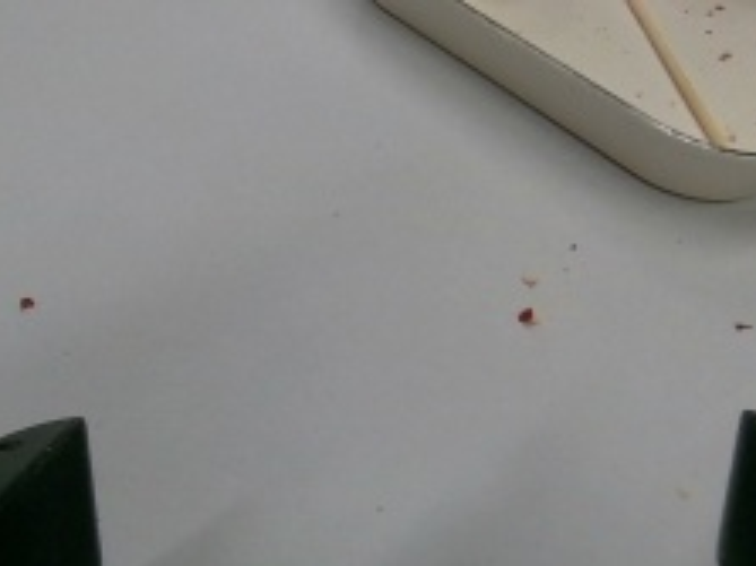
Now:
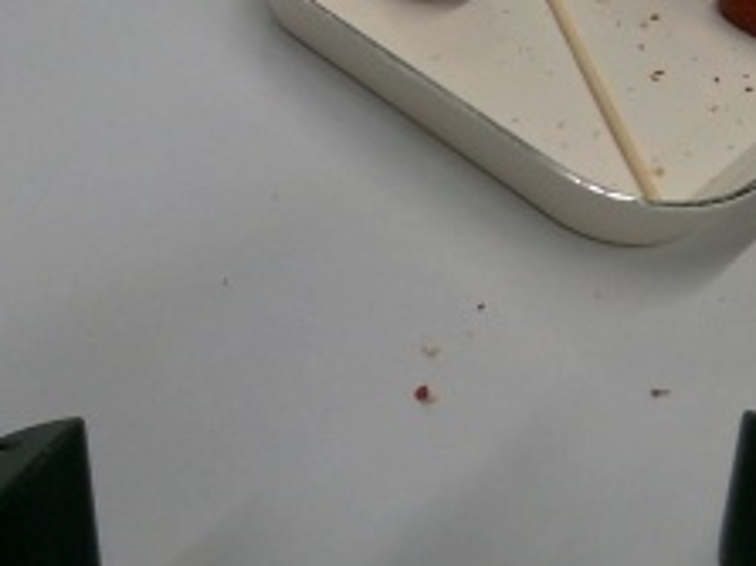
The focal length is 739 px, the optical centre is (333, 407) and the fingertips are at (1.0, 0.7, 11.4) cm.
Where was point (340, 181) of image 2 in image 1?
[435, 135]
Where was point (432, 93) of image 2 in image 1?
[521, 49]
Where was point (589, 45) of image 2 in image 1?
[662, 29]
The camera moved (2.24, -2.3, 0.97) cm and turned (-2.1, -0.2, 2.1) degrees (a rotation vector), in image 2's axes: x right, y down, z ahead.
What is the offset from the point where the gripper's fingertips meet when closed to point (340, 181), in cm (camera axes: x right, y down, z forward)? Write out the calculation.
Same point in image 1: (435, 135)
Lens distortion: small
With the camera's turn undone = (435, 135) rotated by (2.1, 0.2, -2.1) degrees = (428, 100)
Disparity in x = 428 - 340 = 88 px
Pixels from centre = 428 - 333 = 95 px
Depth = (focal length * move right - pixels from centre * move ahead) / disparity = (739 * 2.24 - 95 * 0.97) / 88 = (1655.36 - 92.15) / 88 = 1563.21 / 88 = 17.8 cm
Right of the camera = (x - centre x) * depth / focal length = (340 - 333) * 17.8 / 739 = 0.2 cm
Down from the camera = (y - centre y) * depth / focal length = (181 - 407) * 17.8 / 739 = -5.4 cm
From the fingertips = (right, down, depth) - fingertips = (0.2, -5.4, 17.8) - (1.0, 0.7, 11.4) = (-0.8, -6.1, 6.4) cm
Would closing now pinch that exact spot? no
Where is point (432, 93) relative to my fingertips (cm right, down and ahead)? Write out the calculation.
Same point in image 1: (521, 49)
Lens distortion: small
With the camera's turn undone = (521, 49) rotated by (2.1, 0.2, -2.1) degrees = (513, 8)
Disparity in y = 8 - 93 = -85 px
Pixels from centre = 8 - 407 = -399 px
Depth = (focal length * move down - pixels from centre * move ahead) / disparity = (739 * (-2.3) - (-399) * 0.97) / (-85) = (-1699.7 - (-387.03)) / (-85) = -1312.67 / (-85) = 15.4 cm
Right of the camera = (x - centre x) * depth / focal length = (432 - 333) * 15.4 / 739 = 2.1 cm
Down from the camera = (y - centre y) * depth / focal length = (93 - 407) * 15.4 / 739 = -6.5 cm
From the fingertips = (right, down, depth) - fingertips = (2.1, -6.5, 15.4) - (1.0, 0.7, 11.4) = (1.1, -7.2, 4.0) cm
Would closing now pinch that exact spot? no
